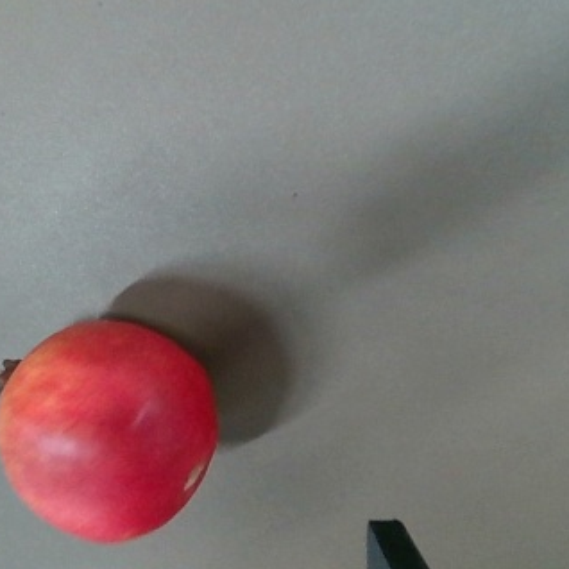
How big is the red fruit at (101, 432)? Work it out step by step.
Actual size ~ 7.3 cm
Endpoints: (29, 505), (184, 351)
Size in pixels = sqrt((184 - 29)**2 + (505 - 351)**2) = 218 px
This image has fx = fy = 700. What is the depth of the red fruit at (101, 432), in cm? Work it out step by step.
Depth = focal length * actual size / size in pixels = 700 * 7.3 / 218 = 23.4 cm
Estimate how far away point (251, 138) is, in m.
0.238
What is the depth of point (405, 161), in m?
0.225
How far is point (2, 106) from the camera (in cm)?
25.9
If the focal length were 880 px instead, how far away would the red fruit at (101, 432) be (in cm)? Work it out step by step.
Depth = focal length * actual size / size in pixels = 880 * 7.3 / 218 = 29.5 cm
